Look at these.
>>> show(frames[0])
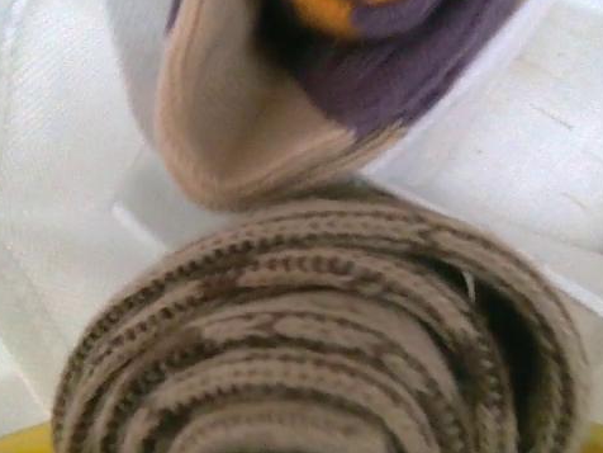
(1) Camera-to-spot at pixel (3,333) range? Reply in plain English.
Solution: Looking through the camera, the spot at pixel (3,333) is about 18.4 cm away.
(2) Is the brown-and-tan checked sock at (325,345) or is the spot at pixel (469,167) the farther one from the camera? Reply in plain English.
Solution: Looking at the brown-and-tan checked sock at (325,345) and the spot at pixel (469,167), the one further back is the spot at pixel (469,167).
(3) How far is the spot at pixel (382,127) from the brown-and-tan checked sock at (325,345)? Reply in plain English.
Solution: distance from the spot at pixel (382,127) to the brown-and-tan checked sock at (325,345) is roughly 3.1 cm
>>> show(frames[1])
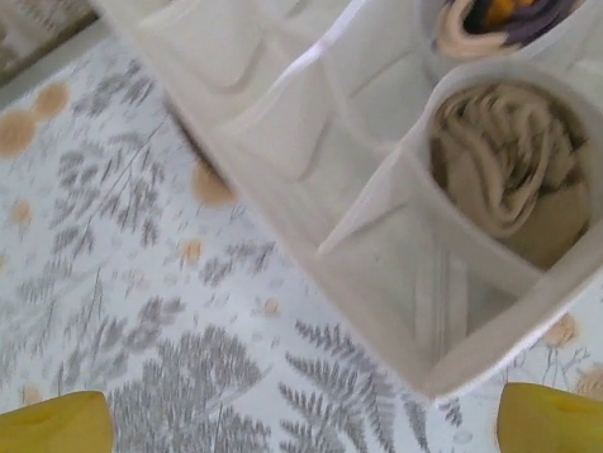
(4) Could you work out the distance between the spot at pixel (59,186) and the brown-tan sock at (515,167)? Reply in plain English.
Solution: In the real scene, the spot at pixel (59,186) and the brown-tan sock at (515,167) are separated by 30.8 cm, point to point.
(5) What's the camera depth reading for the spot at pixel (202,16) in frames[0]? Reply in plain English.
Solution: The spot at pixel (202,16) in frames[0] appears at a camera distance of 6.5 cm.
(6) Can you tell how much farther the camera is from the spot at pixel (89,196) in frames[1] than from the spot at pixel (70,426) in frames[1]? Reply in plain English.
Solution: Taking the spot at pixel (70,426) in frames[1] as the reference, the spot at pixel (89,196) in frames[1] is farther away by 27.1 cm.
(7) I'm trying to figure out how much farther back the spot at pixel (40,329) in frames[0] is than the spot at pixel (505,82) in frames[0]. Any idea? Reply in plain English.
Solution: The additional distance from the camera to the spot at pixel (40,329) in frames[0], beyond the spot at pixel (505,82) in frames[0], is 3.4 cm.
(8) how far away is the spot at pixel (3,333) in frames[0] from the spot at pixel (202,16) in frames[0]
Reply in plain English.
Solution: The segment joining the spot at pixel (202,16) in frames[0] and the spot at pixel (3,333) in frames[0] has a length of 17.0 cm.
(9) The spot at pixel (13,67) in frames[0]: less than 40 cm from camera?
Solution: yes
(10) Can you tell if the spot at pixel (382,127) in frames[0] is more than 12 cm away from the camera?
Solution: no
